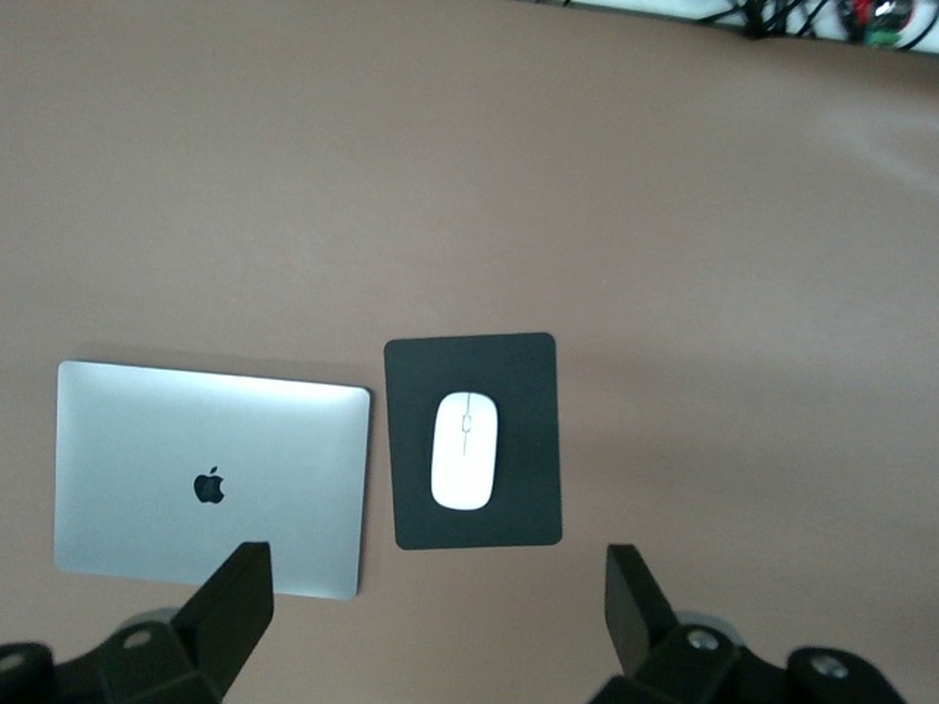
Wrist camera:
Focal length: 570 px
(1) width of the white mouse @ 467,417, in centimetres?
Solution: 6 centimetres
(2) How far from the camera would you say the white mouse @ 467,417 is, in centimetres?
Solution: 54 centimetres
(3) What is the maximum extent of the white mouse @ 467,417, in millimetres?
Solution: 113 millimetres
